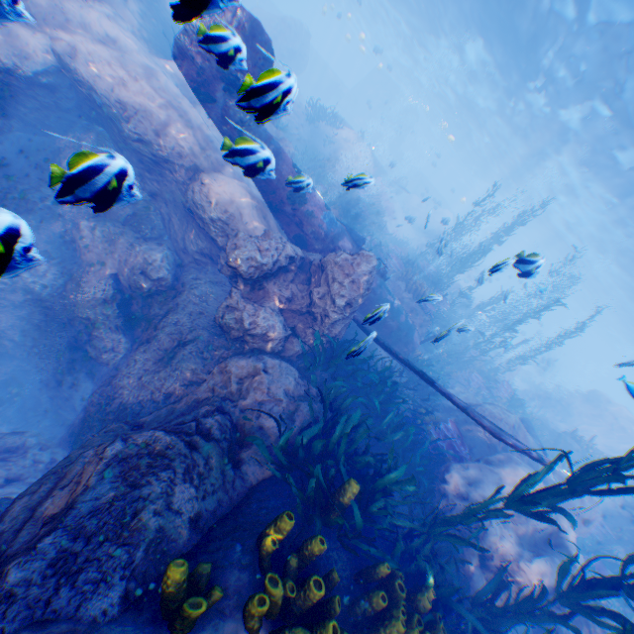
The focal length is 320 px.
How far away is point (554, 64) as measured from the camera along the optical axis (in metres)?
16.3

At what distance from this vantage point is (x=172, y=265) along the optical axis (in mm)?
8297

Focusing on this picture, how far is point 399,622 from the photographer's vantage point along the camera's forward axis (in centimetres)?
321

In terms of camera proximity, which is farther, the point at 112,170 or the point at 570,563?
the point at 570,563

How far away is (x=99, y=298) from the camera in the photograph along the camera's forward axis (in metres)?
8.27

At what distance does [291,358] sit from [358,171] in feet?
63.0

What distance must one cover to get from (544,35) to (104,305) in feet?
73.8

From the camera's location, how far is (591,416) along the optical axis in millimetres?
23641

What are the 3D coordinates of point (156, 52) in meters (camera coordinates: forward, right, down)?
(10.70, -5.43, -8.94)

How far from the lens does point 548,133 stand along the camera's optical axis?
21.7m

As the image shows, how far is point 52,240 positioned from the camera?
8.71 metres

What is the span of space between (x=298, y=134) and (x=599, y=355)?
3446 inches

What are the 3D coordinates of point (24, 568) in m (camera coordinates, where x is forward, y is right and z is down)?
(2.43, -2.24, 1.92)

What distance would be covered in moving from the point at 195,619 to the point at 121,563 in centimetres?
82

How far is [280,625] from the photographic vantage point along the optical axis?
291 cm

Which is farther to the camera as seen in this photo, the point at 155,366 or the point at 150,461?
the point at 155,366

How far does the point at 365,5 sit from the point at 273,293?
1850 inches

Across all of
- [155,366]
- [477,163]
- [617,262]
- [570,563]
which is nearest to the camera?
[570,563]

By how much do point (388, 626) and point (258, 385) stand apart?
11.5 feet

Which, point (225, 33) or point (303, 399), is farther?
point (303, 399)

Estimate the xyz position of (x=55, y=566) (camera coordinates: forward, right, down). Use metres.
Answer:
(2.52, -2.08, 1.98)

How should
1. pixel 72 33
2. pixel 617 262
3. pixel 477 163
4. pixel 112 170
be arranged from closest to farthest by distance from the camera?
1. pixel 112 170
2. pixel 72 33
3. pixel 617 262
4. pixel 477 163

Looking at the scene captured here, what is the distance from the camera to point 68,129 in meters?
8.95
